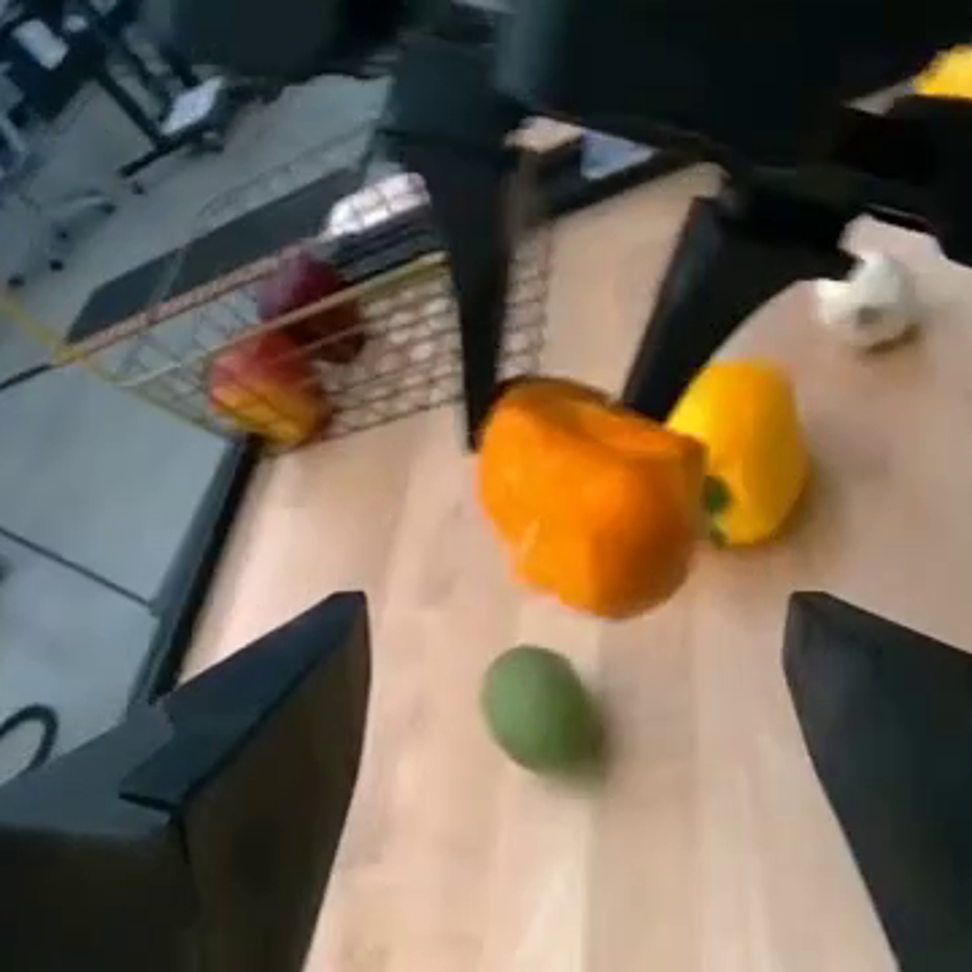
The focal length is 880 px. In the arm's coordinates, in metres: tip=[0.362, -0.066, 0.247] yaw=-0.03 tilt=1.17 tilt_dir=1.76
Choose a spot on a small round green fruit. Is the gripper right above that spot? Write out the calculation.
Small round green fruit: pixel (541, 708)
Where the gripper would land: below the picture
Offset right in the picture ~ -0.105 m
Offset up in the picture ~ 0.129 m
Picture right, in the arm's axes = (cos(yaw), sin(yaw)) = (cos(-0.03), sin(-0.03)) = (1.000, -0.030)
Picture up, in the arm's axes = (-sin(yaw), cos(yaw)) = (0.030, 1.000)
Move = offset right * picture right + offset up * picture up = -0.105 * (1.000, -0.030) + 0.129 * (0.030, 1.000) = (-0.101, 0.132) m
New position = tip + move = (0.362, -0.066) + (-0.101, 0.132) = (0.261, 0.066) m
Length of the move = sqrt((-0.101)**2 + 0.132**2) = 0.166 m
Lined up (within 0.02 m)? 0.166 >= 0.02, so no
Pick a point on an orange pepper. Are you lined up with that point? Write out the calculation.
Orange pepper: pixel (581, 500)
Where the gripper would land: below the picture
Offset right in the picture ~ -0.001 m
Offset up in the picture ~ 0.032 m
Picture right, in the arm's axes = (cos(yaw), sin(yaw)) = (cos(-0.03), sin(-0.03)) = (1.000, -0.030)
Picture up, in the arm's axes = (-sin(yaw), cos(yaw)) = (0.030, 1.000)
Move = offset right * picture right + offset up * picture up = -0.001 * (1.000, -0.030) + 0.032 * (0.030, 1.000) = (0.000, 0.032) m
New position = tip + move = (0.362, -0.066) + (0.000, 0.032) = (0.362, -0.034) m
Length of the move = sqrt(0.000**2 + 0.032**2) = 0.032 m
Lined up (within 0.02 m)? 0.032 >= 0.02, so no
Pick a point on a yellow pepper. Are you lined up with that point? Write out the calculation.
Yellow pepper: pixel (751, 446)
Where the gripper would land: below the picture
Offset right in the picture ~ 0.010 m
Offset up in the picture ~ 0.208 m
Picture right, in the arm's axes = (cos(yaw), sin(yaw)) = (cos(-0.03), sin(-0.03)) = (1.000, -0.030)
Picture up, in the arm's axes = (-sin(yaw), cos(yaw)) = (0.030, 1.000)
Move = offset right * picture right + offset up * picture up = 0.010 * (1.000, -0.030) + 0.208 * (0.030, 1.000) = (0.016, 0.208) m
New position = tip + move = (0.362, -0.066) + (0.016, 0.208) = (0.378, 0.142) m
Length of the move = sqrt(0.016**2 + 0.208**2) = 0.209 m
Lined up (within 0.02 m)? 0.209 >= 0.02, so no
